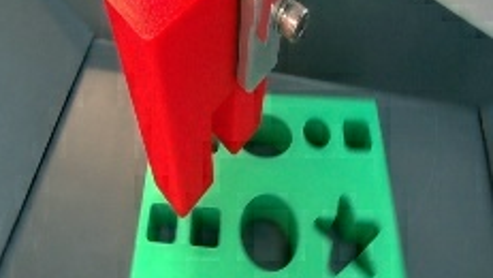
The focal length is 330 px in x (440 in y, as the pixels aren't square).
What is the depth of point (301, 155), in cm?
32.5
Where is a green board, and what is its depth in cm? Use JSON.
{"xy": [295, 244], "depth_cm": 30.6}
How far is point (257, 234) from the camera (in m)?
0.342
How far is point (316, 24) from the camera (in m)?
0.385
